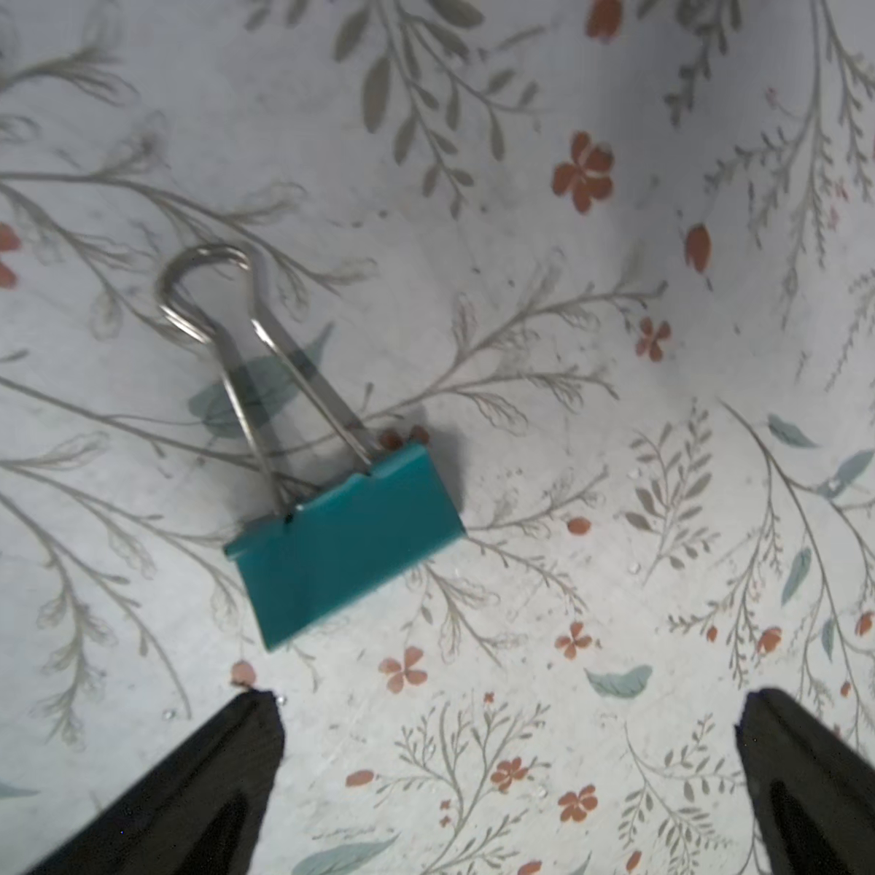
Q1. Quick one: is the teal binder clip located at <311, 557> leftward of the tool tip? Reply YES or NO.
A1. YES

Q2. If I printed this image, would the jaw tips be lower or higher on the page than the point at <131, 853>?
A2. higher

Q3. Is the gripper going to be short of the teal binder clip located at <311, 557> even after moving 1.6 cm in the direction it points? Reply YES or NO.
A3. YES

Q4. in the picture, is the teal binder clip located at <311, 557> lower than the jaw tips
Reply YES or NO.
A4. NO

